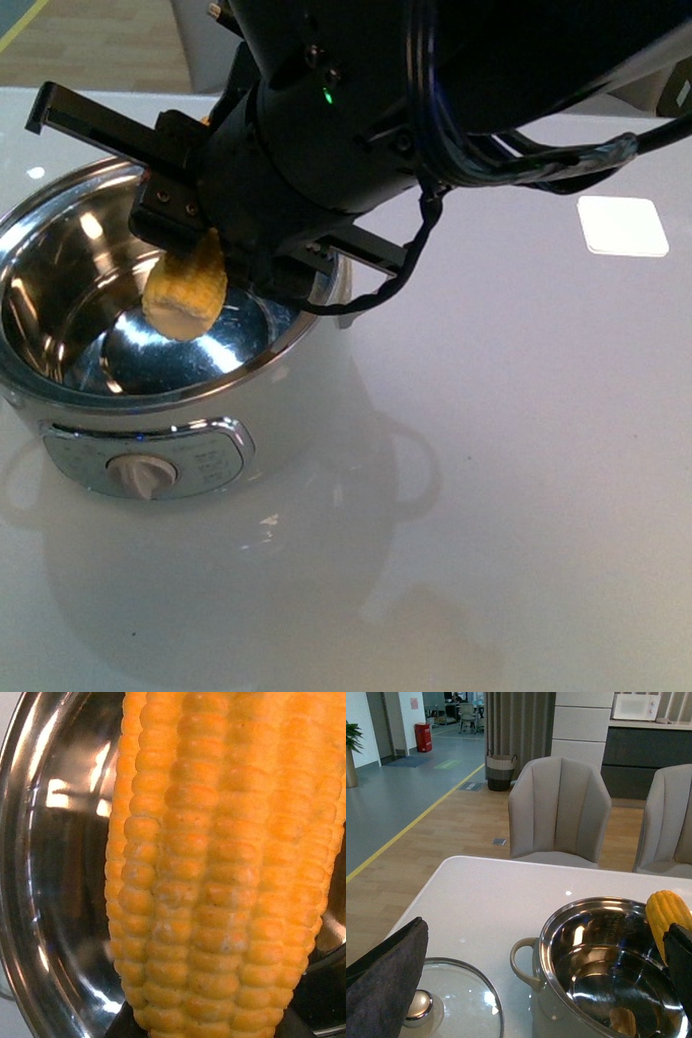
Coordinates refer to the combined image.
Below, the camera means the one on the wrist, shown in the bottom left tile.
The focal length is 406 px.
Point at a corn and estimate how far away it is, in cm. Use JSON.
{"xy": [226, 841], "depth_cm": 6.3}
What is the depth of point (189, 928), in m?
0.066
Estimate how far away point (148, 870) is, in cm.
6.8
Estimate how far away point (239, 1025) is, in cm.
6.8
